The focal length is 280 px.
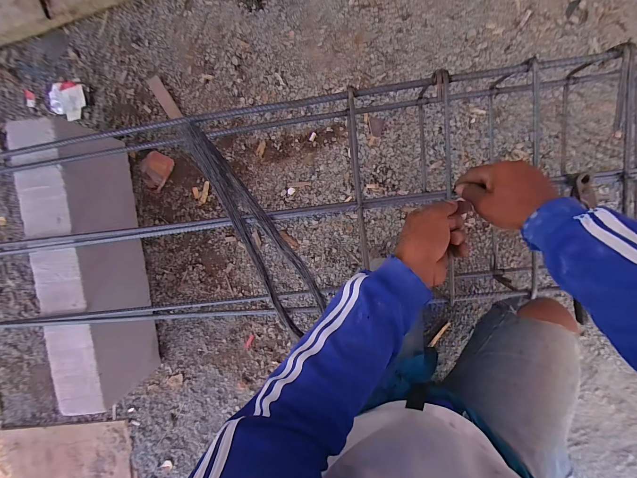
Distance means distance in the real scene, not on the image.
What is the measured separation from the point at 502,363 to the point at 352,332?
0.344 meters

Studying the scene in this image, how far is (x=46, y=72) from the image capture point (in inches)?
29.53

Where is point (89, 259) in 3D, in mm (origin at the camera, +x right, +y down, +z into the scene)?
(-418, 38, 520)

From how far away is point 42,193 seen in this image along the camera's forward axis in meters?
0.528

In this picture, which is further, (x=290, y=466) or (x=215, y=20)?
(x=215, y=20)

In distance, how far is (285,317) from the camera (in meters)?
0.465

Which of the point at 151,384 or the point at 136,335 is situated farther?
the point at 151,384

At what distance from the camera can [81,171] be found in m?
0.611

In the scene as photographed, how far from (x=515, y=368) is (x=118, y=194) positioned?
93.6cm

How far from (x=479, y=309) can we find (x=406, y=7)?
2.396 feet

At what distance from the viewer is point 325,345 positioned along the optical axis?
1.013 ft

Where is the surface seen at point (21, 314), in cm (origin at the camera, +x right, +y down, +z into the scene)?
(-75.2, 19.2, 72.0)

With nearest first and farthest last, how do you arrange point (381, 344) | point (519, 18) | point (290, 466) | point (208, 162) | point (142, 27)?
point (290, 466), point (381, 344), point (208, 162), point (519, 18), point (142, 27)

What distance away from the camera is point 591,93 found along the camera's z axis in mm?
632

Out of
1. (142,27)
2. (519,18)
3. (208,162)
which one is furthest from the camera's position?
(142,27)

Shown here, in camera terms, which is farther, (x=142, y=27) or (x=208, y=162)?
(x=142, y=27)

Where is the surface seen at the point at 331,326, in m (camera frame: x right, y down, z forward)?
(0.015, 0.100, 0.325)

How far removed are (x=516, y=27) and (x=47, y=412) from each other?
1.477 meters

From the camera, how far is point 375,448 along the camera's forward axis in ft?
1.026

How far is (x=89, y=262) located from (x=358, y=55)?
0.716m

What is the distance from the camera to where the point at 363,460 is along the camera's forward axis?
0.961 feet

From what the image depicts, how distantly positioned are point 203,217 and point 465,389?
26.44 inches

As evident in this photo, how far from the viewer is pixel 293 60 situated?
0.689 meters
